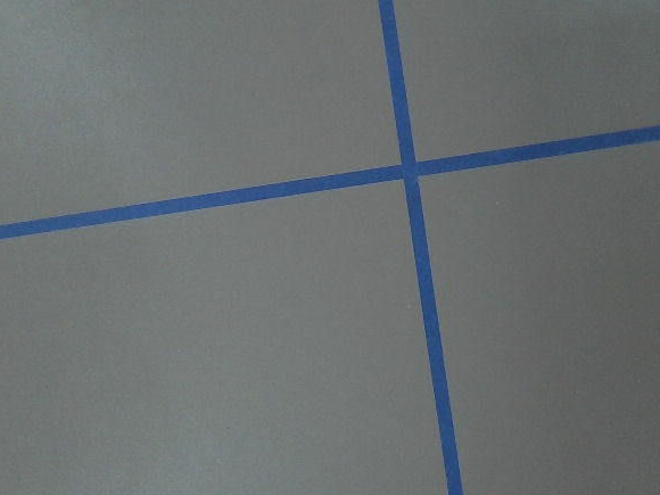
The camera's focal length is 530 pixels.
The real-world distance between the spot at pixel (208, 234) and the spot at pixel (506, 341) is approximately 22 cm.
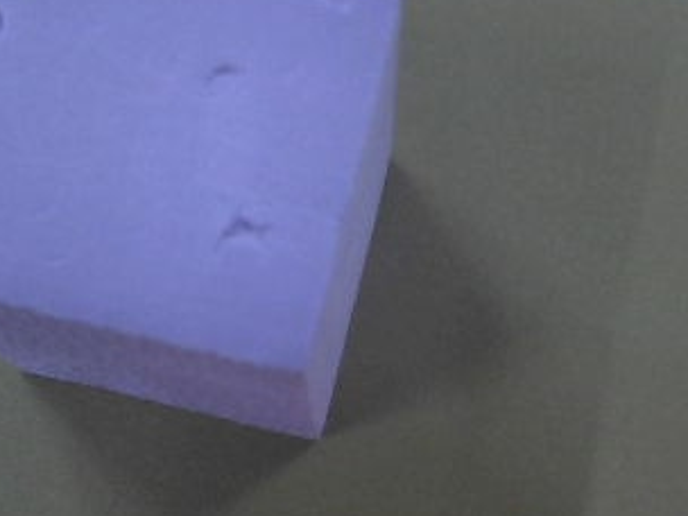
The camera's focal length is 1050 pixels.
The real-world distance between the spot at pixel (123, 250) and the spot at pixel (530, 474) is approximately 9 cm.
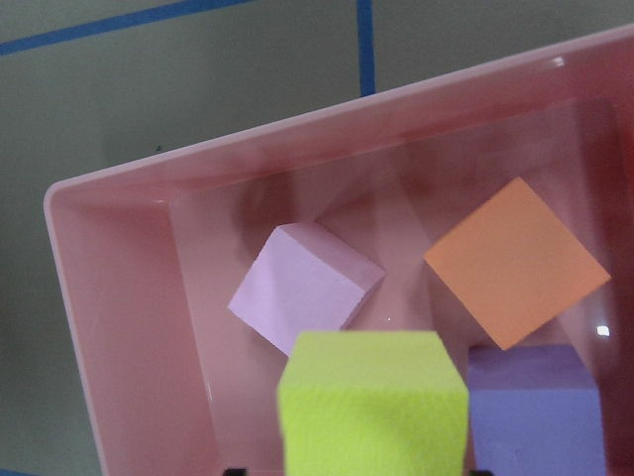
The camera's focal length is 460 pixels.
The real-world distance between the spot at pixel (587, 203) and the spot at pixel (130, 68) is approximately 33 cm.
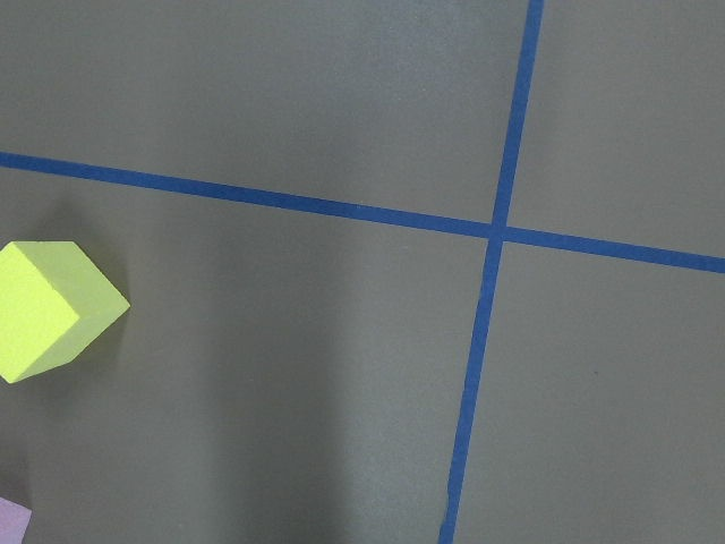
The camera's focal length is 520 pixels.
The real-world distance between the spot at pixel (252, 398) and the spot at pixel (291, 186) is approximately 15 cm.
